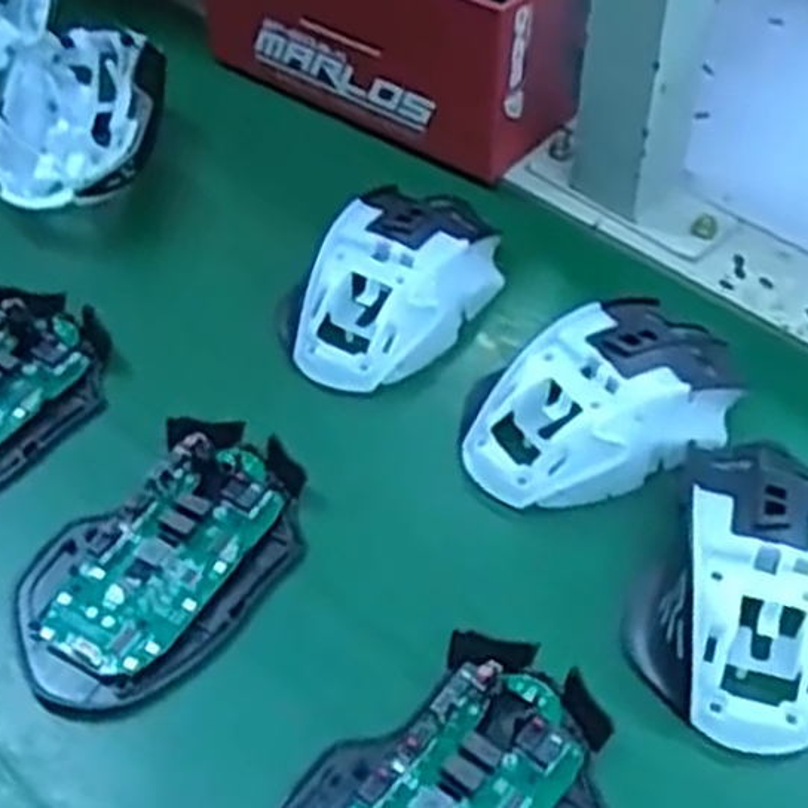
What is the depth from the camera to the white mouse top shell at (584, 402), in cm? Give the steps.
Opposite edges: (465, 472), (721, 338)
Actual span parallel to the image plane ≈ 10.8 cm
Span in the image = √((721 − 465)² + (472 − 338)²) = 289 px
Focal length ≈ 1160 px
Depth = focal length × actual span / span in the image = 1160 × 10.8 / 289 = 43.3 cm
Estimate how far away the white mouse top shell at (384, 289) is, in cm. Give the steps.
Opposite edges: (301, 289), (502, 289)
Actual span parallel to the image plane ≈ 8.3 cm
Span in the image = 502 − 301 = 201 px
Depth = focal length × actual span / span in the image = 1160 × 8.3 / 201 = 47.9 cm
